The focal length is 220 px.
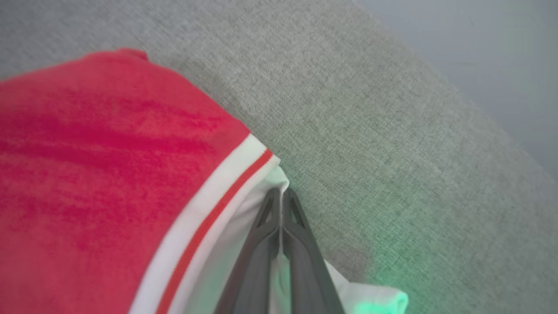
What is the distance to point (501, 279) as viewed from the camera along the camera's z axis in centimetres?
10.2

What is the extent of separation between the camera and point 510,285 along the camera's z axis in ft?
0.334

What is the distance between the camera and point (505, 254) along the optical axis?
104 millimetres

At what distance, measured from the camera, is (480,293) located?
0.102 metres

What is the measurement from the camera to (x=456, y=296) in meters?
0.101

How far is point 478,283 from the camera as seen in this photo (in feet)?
0.334

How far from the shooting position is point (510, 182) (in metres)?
0.110

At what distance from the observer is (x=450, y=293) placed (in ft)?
0.331

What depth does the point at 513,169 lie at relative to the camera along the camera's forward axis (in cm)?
11.2
